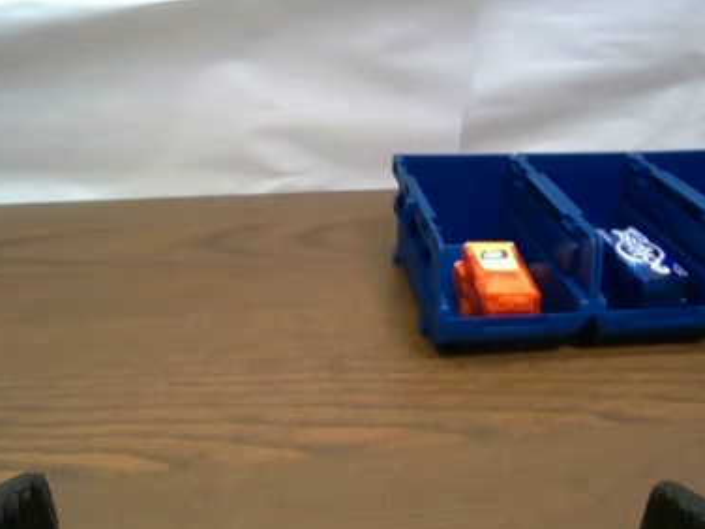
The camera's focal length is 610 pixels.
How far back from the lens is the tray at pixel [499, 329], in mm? 378
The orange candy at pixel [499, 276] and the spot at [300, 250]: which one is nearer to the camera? orange candy at pixel [499, 276]
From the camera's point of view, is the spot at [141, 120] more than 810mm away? No.
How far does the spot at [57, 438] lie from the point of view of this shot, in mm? 323
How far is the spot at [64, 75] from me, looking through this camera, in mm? 532
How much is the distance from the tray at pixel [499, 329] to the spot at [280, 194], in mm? 309
